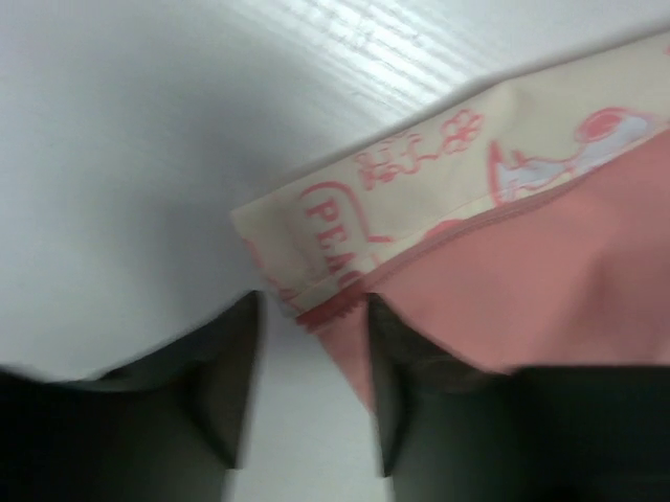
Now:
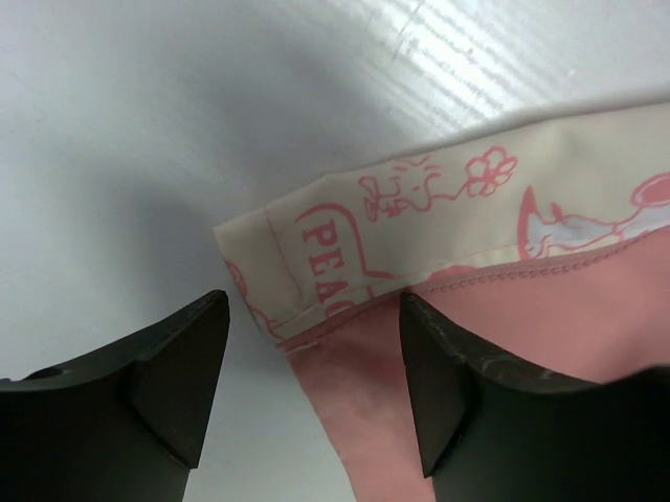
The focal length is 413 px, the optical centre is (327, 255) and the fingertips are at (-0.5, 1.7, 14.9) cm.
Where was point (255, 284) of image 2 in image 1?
[270, 257]
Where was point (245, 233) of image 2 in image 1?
[257, 213]
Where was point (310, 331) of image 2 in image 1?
[327, 303]
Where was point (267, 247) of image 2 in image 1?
[277, 224]
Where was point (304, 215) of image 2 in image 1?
[305, 194]
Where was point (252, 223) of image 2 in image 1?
[263, 204]
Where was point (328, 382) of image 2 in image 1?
[354, 350]
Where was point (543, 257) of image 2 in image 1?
[514, 201]
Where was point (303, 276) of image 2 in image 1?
[311, 251]
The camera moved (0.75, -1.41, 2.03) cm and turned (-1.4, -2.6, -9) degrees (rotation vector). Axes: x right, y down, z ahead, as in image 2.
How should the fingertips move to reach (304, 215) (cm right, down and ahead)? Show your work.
Match in image 1: (305, 194)
Lens distortion: small
Corrected for the turn = (305, 194) rotated by (1.4, 2.6, 9) degrees = (334, 183)
Parallax in y = 183 - 215 = -32 px
Pixels from centre = 183 - 255 = -72 px
Depth = (focal length * move down - pixels from centre * move ahead) / parallax = (413 * (-1.41) - (-72) * 2.03) / (-32) = (-582.33 - (-146.16)) / (-32) = -436.17 / (-32) = 13.6 cm
Right of the camera = (x - centre x) * depth / focal length = (304 - 327) * 13.6 / 413 = -0.8 cm
Down from the camera = (y - centre y) * depth / focal length = (215 - 255) * 13.6 / 413 = -1.3 cm
From the fingertips = (right, down, depth) - fingertips = (-0.8, -1.3, 13.6) - (-0.5, 1.7, 14.9) = (-0.3, -3.0, -1.3) cm
Is that point where the fingertips would close? no
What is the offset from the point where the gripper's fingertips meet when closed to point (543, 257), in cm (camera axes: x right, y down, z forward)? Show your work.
Match in image 1: (514, 201)
Lens distortion: small
Corrected for the turn = (514, 201) rotated by (1.4, 2.6, 9) degrees = (545, 222)
Parallax in y = 222 - 257 = -35 px
Pixels from centre = 222 - 255 = -33 px
Depth = (focal length * move down - pixels from centre * move ahead) / parallax = (413 * (-1.41) - (-33) * 2.03) / (-35) = (-582.33 - (-66.99)) / (-35) = -515.34 / (-35) = 14.7 cm
Right of the camera = (x - centre x) * depth / focal length = (543 - 327) * 14.7 / 413 = 7.7 cm
Down from the camera = (y - centre y) * depth / focal length = (257 - 255) * 14.7 / 413 = 0.1 cm
From the fingertips = (right, down, depth) - fingertips = (7.7, 0.1, 14.7) - (-0.5, 1.7, 14.9) = (8.2, -1.6, -0.2) cm
Is that point where the fingertips would close? no
